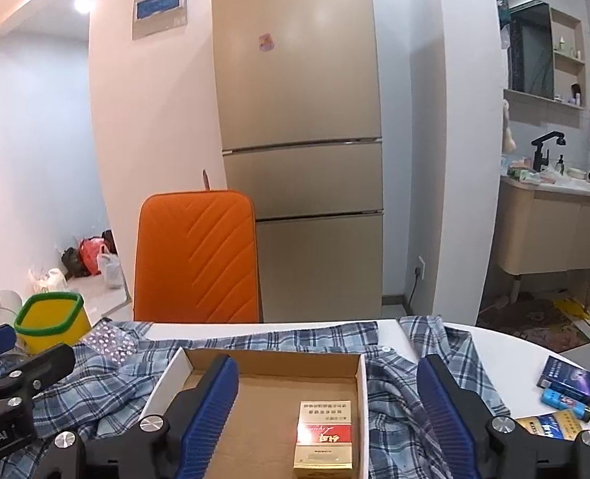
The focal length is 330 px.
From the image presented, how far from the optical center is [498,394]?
30.8 cm

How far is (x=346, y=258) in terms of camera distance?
1.144m

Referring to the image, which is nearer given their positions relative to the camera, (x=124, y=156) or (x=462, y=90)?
(x=462, y=90)

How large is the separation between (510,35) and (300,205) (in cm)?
142.8

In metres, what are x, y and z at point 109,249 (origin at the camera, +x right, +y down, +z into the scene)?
(-1.685, 0.052, 2.607)

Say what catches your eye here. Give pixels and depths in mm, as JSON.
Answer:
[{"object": "red-and-gold pack", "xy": [327, 441], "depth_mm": 273}]

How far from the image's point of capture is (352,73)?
0.923 meters

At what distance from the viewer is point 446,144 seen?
1045 mm

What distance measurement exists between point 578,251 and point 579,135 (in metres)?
0.774

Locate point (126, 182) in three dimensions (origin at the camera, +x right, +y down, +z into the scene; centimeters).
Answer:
(-94.6, -33.5, 162.9)

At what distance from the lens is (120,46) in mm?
1349

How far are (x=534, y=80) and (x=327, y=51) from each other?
1.185 metres

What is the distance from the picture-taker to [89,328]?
0.474 metres

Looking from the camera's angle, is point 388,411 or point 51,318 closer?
point 388,411

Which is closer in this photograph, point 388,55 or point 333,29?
point 333,29

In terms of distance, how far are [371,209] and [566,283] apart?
5.567ft

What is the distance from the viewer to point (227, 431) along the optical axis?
1.041 ft

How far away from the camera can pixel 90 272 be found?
8.441 ft
